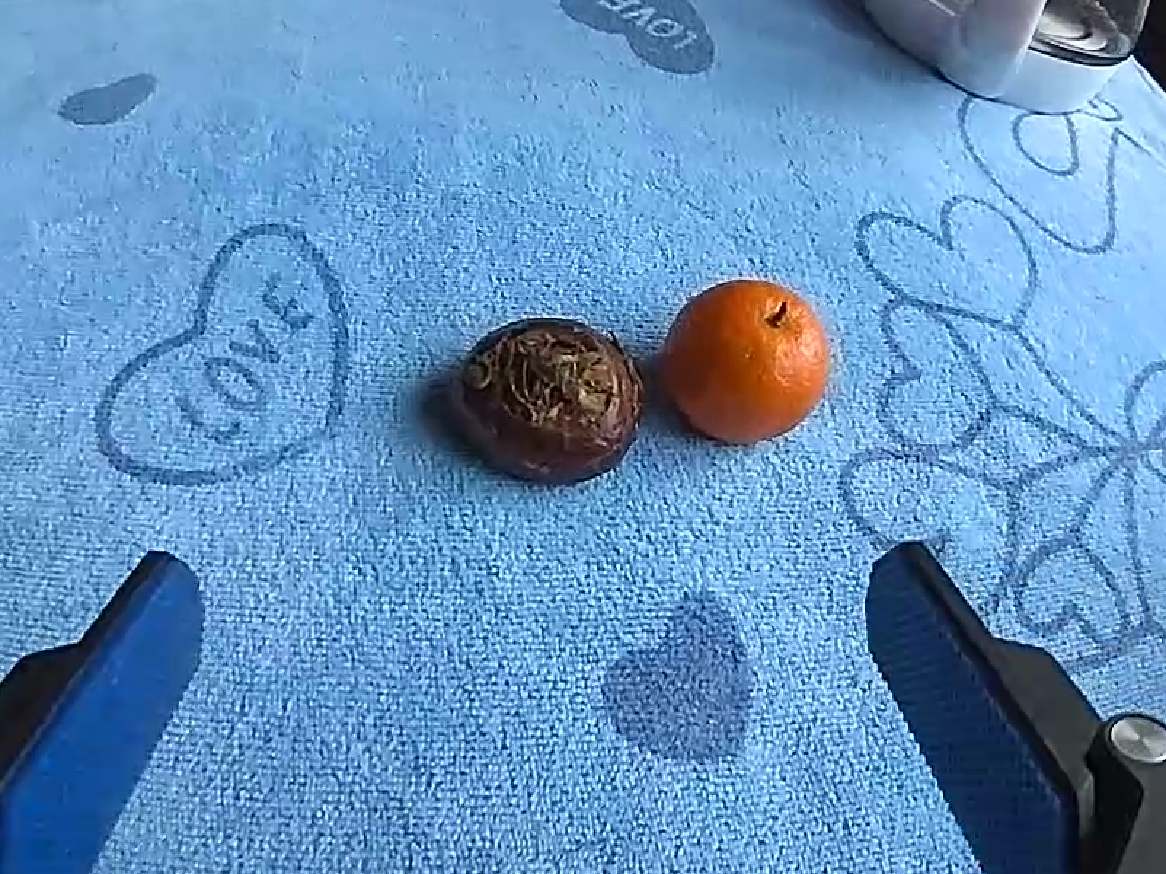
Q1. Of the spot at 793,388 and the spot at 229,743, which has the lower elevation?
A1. the spot at 229,743

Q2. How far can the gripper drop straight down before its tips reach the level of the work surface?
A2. approximately 4.7 centimetres

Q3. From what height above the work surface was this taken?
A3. approximately 16.3 centimetres

